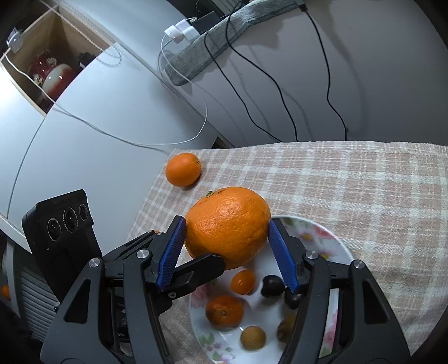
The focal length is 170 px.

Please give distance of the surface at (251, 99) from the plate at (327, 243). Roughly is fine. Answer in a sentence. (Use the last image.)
My estimate is 16 inches.
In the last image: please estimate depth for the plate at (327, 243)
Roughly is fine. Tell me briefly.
Roughly 5 inches from the viewpoint.
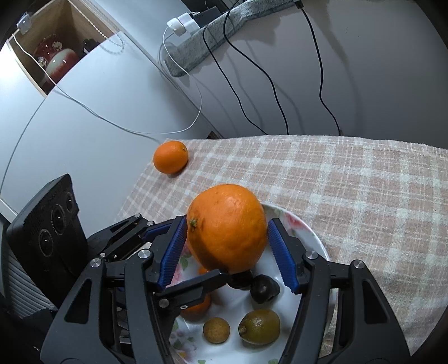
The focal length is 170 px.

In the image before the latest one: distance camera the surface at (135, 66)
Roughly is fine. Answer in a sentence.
The depth is 16 inches.
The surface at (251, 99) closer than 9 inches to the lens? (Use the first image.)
no
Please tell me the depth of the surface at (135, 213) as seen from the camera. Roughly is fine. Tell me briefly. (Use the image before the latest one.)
Approximately 18 inches.
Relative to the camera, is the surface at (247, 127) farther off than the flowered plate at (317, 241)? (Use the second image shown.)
yes
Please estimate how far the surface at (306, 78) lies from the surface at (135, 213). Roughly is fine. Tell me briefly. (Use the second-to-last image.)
About 22 inches.
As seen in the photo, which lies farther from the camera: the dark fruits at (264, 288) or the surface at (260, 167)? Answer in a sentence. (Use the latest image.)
It would be the surface at (260, 167).
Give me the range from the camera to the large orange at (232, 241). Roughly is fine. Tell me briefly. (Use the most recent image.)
About 4 inches from the camera.
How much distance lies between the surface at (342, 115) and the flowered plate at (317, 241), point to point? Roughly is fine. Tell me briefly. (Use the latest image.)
~13 inches
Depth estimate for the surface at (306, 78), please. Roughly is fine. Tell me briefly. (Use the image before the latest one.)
Depth: 11 inches.
